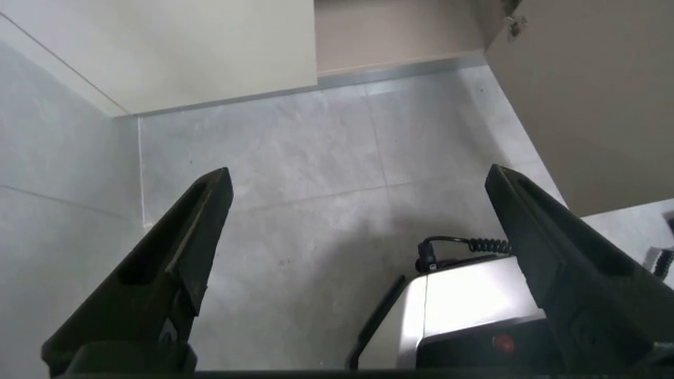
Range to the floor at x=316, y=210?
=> Measured from the camera, the floor at x=316, y=210 is 31.2 inches away.
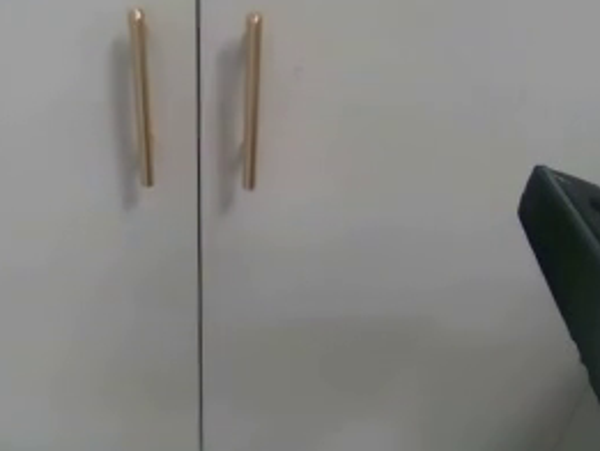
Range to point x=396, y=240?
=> Measured from the camera, point x=396, y=240 is 27.0 inches away.
